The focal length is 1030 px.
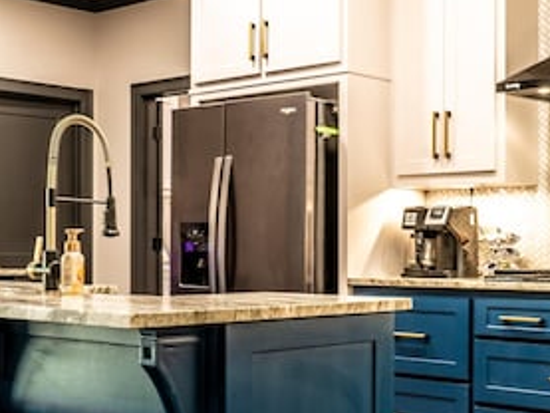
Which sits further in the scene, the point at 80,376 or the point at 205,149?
the point at 205,149

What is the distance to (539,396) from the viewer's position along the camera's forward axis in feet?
13.2

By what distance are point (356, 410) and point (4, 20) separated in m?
4.66

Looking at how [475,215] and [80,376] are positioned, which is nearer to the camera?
[80,376]

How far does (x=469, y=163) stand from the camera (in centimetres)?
461

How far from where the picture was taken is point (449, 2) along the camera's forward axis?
4710 millimetres

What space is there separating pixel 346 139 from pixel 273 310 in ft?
8.14

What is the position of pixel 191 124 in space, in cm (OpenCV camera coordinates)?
(-41, -41, 510)

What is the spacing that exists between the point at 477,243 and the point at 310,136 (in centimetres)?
96

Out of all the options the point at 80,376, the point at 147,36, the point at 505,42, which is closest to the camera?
the point at 80,376

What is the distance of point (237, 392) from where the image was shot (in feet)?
7.35

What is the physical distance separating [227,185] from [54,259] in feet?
6.66

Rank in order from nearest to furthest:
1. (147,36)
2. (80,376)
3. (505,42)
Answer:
(80,376) → (505,42) → (147,36)

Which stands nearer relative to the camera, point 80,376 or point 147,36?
point 80,376

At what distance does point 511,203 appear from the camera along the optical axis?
15.9ft

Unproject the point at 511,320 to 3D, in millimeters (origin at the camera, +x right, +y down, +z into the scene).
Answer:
(943, 457, 4100)

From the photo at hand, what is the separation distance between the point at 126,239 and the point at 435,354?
295 cm

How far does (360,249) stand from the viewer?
4.76 meters

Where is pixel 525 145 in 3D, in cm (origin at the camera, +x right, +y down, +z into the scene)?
(112, -27, 465)

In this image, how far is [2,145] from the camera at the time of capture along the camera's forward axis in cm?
652

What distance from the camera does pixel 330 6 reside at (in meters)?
4.75

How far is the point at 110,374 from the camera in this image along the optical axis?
2481 mm

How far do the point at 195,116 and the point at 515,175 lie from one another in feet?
5.16
